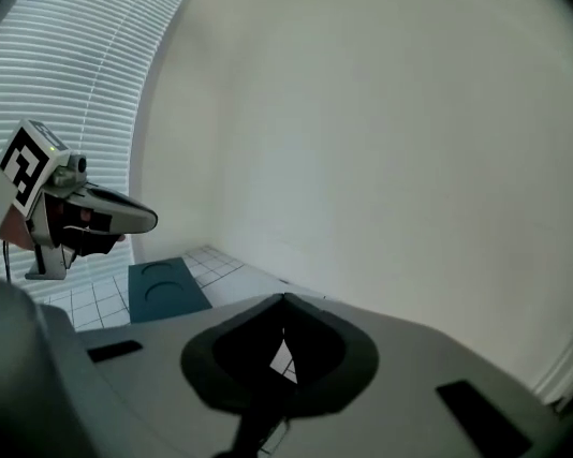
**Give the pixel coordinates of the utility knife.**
Utility knife not found

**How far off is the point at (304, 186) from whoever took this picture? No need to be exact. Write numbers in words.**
Four hundred thirty millimetres

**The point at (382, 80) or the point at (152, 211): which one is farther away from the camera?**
The point at (382, 80)

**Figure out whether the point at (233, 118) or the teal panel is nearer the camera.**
The teal panel

